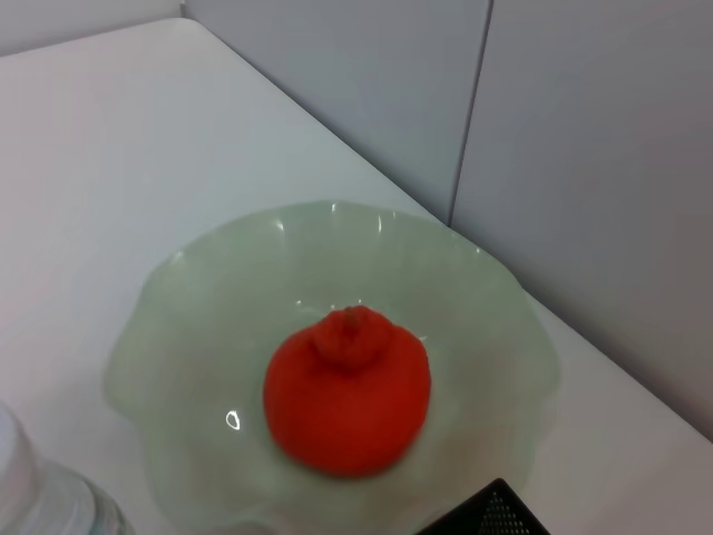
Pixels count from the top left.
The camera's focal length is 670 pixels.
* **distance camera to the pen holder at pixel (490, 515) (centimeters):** 23
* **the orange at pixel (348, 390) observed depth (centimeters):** 32
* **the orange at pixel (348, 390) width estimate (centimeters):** 8
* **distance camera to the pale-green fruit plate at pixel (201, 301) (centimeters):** 37
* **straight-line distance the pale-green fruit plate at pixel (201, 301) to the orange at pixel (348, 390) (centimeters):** 11
